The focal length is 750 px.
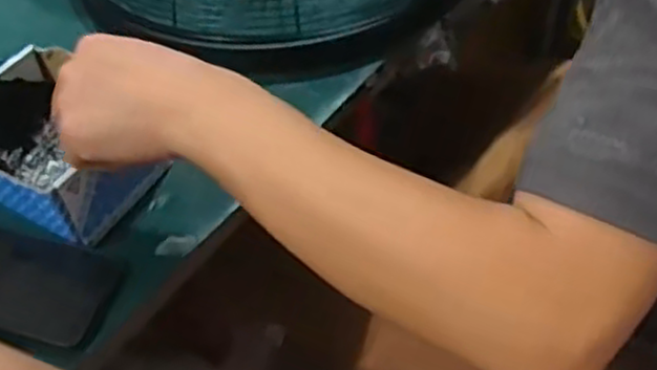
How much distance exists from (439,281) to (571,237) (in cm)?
6.7

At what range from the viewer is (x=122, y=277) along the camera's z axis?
53.4 cm

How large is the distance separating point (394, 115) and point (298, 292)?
18.44 inches

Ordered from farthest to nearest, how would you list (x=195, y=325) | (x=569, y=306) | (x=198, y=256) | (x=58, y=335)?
(x=195, y=325) → (x=198, y=256) → (x=58, y=335) → (x=569, y=306)

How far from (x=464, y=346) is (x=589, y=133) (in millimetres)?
121

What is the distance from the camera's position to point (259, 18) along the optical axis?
0.76 meters

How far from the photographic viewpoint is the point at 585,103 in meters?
0.38

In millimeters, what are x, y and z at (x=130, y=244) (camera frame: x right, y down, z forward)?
(-146, 44, 552)

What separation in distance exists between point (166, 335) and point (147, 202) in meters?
0.73

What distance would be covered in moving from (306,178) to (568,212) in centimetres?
13.1

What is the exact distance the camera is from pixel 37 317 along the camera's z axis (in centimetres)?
51.6

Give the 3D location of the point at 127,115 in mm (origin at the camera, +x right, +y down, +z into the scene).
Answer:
(-118, -40, 435)

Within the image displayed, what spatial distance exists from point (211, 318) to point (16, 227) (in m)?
0.76

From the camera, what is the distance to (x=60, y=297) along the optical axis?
0.53 meters

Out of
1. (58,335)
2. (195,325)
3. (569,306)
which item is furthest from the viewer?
(195,325)

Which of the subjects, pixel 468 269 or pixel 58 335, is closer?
pixel 468 269

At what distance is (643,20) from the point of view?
37.0cm

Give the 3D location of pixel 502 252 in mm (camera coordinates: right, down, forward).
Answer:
(85, 33, 376)

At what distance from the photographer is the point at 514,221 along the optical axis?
379 mm

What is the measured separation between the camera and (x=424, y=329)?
1.255 ft

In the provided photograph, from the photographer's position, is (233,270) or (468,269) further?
(233,270)

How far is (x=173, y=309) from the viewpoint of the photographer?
125.6cm

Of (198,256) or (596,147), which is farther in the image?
(198,256)
